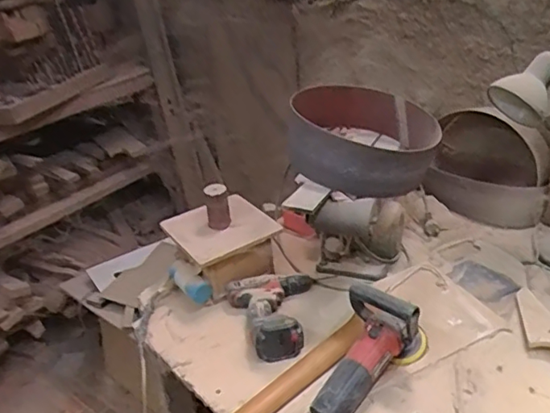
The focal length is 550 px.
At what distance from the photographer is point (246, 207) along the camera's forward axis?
4.006 feet

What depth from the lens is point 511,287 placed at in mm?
1102

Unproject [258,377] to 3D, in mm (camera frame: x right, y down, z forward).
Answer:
(-28, 302, 970)

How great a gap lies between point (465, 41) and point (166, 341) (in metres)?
0.98

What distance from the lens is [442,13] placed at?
1.32 m

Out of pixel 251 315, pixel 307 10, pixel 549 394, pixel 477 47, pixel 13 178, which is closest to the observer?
pixel 549 394

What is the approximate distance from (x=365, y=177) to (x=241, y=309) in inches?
15.29

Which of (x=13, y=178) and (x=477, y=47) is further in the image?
(x=13, y=178)

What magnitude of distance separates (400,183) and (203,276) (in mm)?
442

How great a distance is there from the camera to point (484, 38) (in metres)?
1.31

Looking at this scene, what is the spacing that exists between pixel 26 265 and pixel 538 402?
1741 millimetres

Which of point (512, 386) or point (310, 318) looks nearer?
point (512, 386)

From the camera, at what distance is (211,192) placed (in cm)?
112.6

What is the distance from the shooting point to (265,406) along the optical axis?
0.91 m

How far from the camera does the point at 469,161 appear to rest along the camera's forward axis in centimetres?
150.8

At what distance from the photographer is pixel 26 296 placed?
195.4 centimetres

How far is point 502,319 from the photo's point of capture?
1.03 meters

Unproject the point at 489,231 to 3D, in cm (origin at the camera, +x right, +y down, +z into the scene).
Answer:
(51.1, 6.1, 127.3)

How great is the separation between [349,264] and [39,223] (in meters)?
1.21

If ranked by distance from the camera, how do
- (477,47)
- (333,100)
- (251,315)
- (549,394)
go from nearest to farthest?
(549,394) → (251,315) → (333,100) → (477,47)

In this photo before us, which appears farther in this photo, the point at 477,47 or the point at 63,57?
the point at 63,57

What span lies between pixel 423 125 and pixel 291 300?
17.84 inches

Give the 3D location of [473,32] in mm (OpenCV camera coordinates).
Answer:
(486, -426, 1311)
